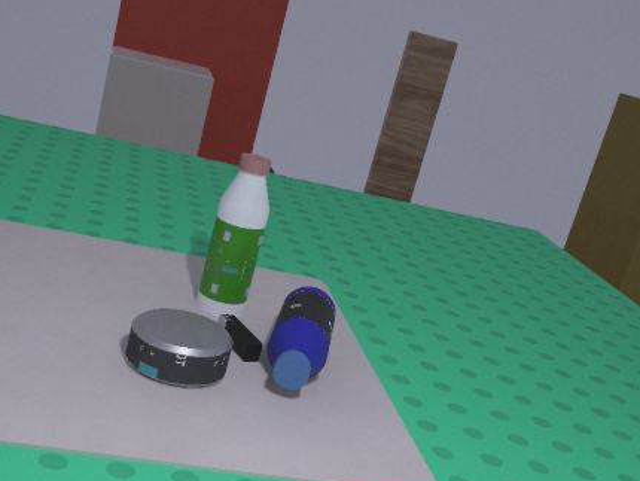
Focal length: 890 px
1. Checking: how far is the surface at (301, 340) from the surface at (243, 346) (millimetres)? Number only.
66
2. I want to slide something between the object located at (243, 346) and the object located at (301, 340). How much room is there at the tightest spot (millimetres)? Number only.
6
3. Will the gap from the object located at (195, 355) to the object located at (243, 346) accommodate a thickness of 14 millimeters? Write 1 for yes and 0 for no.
1
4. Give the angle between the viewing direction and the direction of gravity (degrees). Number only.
75
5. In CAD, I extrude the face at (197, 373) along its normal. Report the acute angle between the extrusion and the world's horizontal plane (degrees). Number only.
0
